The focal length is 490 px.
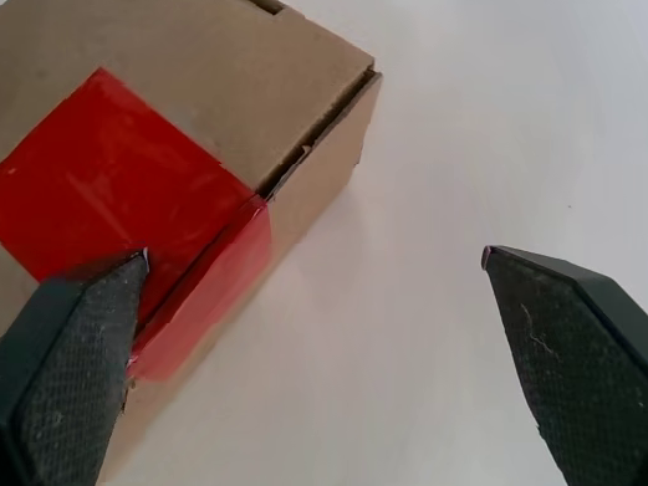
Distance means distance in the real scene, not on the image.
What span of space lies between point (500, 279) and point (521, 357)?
15mm

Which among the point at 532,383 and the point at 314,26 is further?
the point at 314,26

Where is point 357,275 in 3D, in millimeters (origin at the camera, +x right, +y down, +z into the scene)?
(10, 10, 154)

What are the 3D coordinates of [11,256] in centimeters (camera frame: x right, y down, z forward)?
(-6.9, 0.3, 10.4)

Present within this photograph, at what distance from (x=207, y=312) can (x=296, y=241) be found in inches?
1.73

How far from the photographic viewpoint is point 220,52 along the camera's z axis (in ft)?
0.39

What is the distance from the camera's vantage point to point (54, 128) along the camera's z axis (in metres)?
0.11

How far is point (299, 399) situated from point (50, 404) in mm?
92

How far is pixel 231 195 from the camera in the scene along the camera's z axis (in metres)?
0.11

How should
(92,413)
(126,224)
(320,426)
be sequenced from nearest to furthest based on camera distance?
1. (92,413)
2. (126,224)
3. (320,426)

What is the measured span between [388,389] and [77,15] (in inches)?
5.22

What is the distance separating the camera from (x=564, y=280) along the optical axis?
3.06 inches

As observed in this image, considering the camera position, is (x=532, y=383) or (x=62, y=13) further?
(x=62, y=13)

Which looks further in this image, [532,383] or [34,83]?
[34,83]

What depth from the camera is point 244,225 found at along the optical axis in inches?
4.16

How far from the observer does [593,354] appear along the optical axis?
0.07 metres

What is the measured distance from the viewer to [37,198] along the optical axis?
10.8 centimetres

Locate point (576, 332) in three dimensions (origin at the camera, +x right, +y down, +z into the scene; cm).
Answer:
(3.7, 1.3, 7.4)

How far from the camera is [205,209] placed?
10.6cm

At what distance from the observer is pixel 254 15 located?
12.3 centimetres

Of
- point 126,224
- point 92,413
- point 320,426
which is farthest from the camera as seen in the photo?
point 320,426

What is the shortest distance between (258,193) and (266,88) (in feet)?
0.09

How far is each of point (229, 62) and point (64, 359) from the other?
8.2cm
